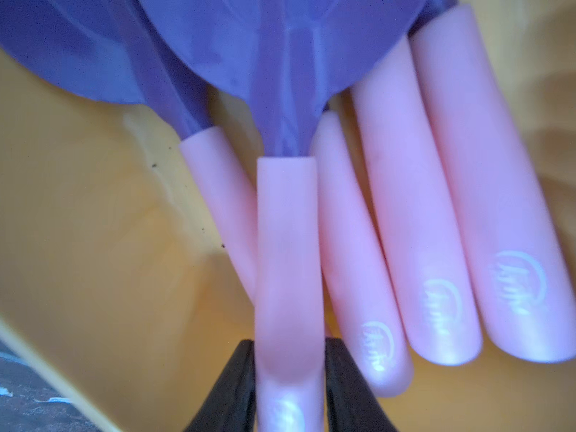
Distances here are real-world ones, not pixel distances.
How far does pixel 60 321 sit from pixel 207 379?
0.060 metres

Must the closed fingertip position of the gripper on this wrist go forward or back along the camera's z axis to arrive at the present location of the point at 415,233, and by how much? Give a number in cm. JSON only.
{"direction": "back", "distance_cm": 1.9}

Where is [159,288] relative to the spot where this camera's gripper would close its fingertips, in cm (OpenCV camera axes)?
(-5.2, -2.3, 0.1)

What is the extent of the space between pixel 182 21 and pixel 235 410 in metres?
0.101

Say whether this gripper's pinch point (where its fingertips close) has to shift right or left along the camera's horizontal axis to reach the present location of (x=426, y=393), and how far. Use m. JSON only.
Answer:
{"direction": "right", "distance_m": 0.054}

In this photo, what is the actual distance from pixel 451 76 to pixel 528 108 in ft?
0.115

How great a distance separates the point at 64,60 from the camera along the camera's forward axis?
0.241 ft

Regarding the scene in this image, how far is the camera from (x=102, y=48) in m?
0.075

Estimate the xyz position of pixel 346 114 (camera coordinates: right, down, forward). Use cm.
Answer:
(2.2, -3.5, 8.9)

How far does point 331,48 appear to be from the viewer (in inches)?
2.61

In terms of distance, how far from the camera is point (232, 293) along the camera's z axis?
4.97 inches

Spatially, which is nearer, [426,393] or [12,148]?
[12,148]

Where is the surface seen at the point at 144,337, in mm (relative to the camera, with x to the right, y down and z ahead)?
(-51, 40, 87)

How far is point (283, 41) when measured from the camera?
67mm

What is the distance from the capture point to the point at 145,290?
0.091 m

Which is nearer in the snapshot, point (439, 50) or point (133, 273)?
point (439, 50)

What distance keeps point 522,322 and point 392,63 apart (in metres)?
0.085

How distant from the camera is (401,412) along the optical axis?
9.6 centimetres

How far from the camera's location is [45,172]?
0.070 m

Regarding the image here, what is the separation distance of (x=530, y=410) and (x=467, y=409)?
1.8cm

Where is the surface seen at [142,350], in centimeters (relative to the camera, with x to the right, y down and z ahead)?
(-5.0, 4.4, 8.5)

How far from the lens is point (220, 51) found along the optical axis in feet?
0.227

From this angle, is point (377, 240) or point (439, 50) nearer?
point (439, 50)

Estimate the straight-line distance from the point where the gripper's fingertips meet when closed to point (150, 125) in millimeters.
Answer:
100
